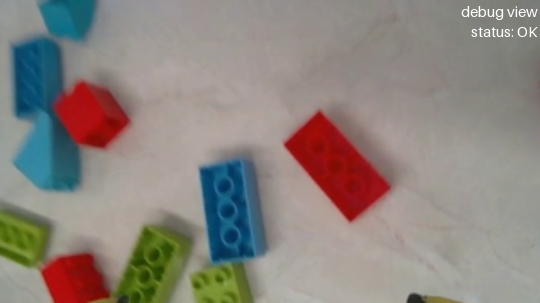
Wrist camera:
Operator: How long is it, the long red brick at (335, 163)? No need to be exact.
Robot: 0.06 metres.
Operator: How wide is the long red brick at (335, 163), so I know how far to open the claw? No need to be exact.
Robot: 0.03 metres.
